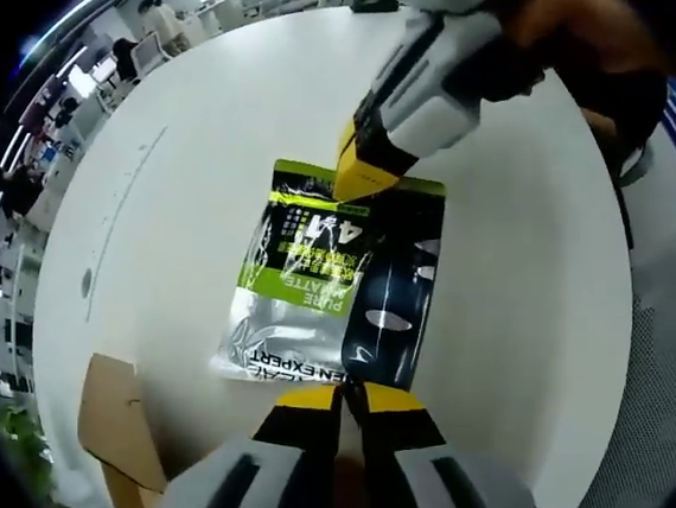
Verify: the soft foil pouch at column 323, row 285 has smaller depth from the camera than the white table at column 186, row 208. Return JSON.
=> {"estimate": true}
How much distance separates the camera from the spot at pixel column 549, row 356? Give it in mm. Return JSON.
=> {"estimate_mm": 103}
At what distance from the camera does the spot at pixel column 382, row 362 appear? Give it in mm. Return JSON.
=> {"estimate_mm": 119}
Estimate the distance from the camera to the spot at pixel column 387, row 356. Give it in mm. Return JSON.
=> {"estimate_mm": 119}
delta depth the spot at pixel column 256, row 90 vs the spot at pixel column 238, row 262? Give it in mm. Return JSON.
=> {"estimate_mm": 77}
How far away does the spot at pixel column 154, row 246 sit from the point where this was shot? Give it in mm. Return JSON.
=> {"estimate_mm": 188}
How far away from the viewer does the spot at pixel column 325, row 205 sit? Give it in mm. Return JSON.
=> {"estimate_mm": 157}
